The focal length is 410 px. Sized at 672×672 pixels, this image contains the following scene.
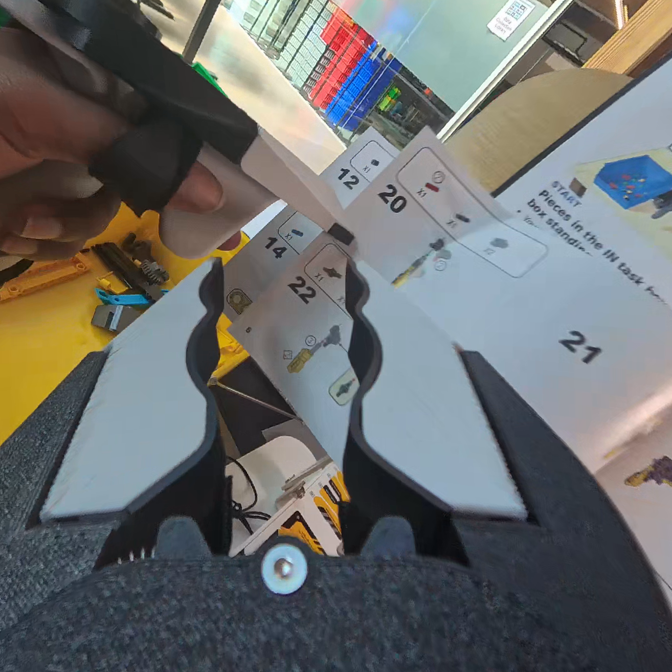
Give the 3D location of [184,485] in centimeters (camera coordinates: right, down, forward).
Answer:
(-2.6, 2.4, 6.7)

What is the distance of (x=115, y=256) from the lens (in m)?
0.379

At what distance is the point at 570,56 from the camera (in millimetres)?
3584

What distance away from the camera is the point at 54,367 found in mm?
292

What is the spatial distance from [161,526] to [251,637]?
0.066 ft

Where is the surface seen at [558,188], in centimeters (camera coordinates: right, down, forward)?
(10.7, -7.4, 21.3)

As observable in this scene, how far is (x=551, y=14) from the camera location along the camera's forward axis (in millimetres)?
3134

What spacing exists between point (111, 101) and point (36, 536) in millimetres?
125

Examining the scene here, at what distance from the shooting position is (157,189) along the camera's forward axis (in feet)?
0.419

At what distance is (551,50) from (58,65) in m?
4.575

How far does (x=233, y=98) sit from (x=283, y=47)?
2178 mm

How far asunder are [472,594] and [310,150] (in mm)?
3877

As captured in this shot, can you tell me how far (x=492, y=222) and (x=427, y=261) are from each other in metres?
0.030

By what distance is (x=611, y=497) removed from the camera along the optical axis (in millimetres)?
196

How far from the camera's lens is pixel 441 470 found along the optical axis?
0.237ft

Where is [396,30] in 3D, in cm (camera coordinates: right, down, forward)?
(55.5, -299.4, 385.9)

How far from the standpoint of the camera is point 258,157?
136 millimetres

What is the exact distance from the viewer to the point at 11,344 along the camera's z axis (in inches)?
10.99
